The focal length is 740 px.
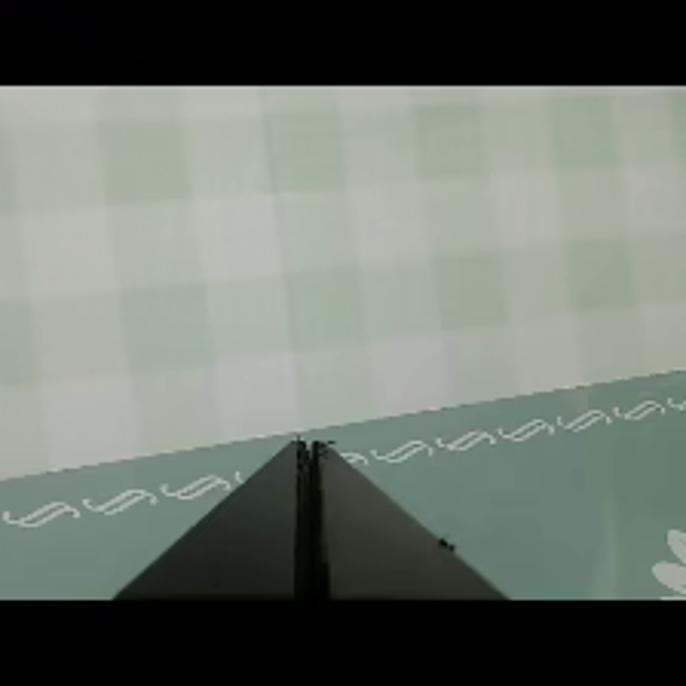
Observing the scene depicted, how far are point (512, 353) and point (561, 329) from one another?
32 mm

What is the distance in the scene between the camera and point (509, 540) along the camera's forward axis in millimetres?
384

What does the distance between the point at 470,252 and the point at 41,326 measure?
0.215 meters

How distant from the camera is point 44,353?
0.332 meters

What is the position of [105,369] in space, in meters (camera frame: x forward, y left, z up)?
(0.339, 0.099, -0.007)

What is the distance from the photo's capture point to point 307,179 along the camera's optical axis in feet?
1.198

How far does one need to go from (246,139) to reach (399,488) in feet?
0.619

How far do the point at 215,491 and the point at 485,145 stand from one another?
0.743ft

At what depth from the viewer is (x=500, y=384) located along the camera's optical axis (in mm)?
386

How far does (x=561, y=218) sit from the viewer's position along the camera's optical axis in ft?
1.307

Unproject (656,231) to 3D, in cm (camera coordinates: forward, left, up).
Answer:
(41.3, -18.9, 7.0)

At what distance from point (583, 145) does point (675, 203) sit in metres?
0.065

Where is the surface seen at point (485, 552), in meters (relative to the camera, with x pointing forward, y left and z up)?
(0.380, -0.086, -0.102)

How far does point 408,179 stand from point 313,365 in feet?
0.356

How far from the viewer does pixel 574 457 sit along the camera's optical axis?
395mm

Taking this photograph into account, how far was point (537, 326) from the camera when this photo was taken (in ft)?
1.288

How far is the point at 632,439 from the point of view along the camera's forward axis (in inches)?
15.90

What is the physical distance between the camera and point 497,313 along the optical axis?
38.7 centimetres
